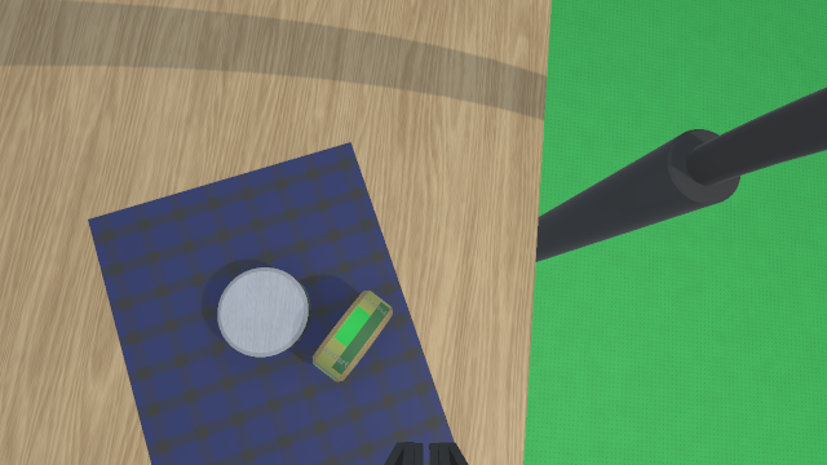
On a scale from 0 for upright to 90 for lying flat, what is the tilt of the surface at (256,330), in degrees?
90 degrees
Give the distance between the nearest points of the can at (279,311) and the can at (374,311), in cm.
2.2 cm
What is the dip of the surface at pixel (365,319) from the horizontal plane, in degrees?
25 degrees
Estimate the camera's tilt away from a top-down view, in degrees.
12 degrees
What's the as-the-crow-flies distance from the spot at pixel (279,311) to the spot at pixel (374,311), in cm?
9.7 cm
